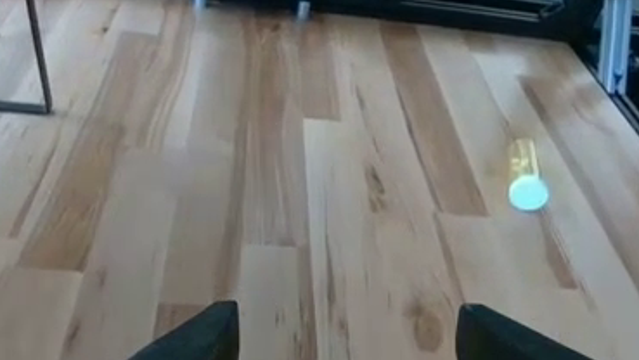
Input: Camera-to-spot at pixel <584, 239> range? Reply in plain English.
Output: 0.41 metres from the camera.
Input: The spot at pixel <80, 263> is it farther from camera than the spot at pixel <255, 187>? Yes or no?
Output: no
Input: Please determine how far apart the spot at pixel <80, 263> and the spot at pixel <175, 291> are. Reply in plain English.
Output: The distance is about 0.06 metres.
Input: From this vantage point, how far off is the spot at pixel <85, 160>? Reply in plain English.
Output: I'd say 0.39 metres.
Input: I need the actual distance from the spot at pixel <584, 239> to the spot at pixel <217, 78>, not the on-screen one. Reply in plain English.
Output: 0.32 metres or so.
Input: quick check: the spot at pixel <175, 291> or the spot at pixel <568, 170> closer to cam? Reply in plain English.
Output: The spot at pixel <175, 291> is nearer the lens.
